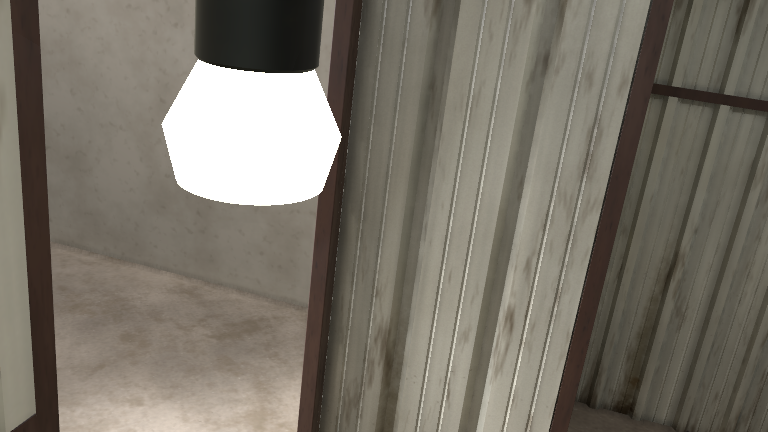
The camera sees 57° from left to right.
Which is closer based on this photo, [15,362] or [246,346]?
[15,362]

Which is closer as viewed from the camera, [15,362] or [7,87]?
[7,87]

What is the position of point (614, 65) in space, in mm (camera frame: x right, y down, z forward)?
(541, -353, 1671)

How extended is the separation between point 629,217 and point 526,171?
1.333 meters

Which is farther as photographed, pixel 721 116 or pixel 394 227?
pixel 721 116

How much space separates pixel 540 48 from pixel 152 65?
7.840 ft

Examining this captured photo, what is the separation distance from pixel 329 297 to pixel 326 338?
169 millimetres

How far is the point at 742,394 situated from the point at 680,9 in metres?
1.638

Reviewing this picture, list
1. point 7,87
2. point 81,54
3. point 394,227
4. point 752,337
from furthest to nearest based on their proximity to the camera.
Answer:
point 81,54
point 752,337
point 394,227
point 7,87

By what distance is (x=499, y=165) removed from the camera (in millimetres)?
1825

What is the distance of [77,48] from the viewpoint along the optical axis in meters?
3.640

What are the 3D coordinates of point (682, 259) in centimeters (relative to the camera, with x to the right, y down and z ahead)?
(123.8, 18.0, 295.3)

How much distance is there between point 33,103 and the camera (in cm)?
77.6

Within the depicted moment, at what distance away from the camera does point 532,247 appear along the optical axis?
186.5 centimetres

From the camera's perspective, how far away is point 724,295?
2.946 meters

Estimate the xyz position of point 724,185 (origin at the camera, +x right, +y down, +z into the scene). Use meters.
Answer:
(1.358, -0.122, 2.841)

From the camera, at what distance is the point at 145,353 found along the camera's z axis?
3.131 m

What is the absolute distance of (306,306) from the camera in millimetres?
3696

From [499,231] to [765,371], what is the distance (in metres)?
1.827

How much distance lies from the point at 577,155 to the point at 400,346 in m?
0.771

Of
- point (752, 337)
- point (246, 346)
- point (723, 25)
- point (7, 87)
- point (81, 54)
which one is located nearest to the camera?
point (7, 87)

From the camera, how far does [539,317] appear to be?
1.918 meters

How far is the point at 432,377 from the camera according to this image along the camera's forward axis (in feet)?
6.803
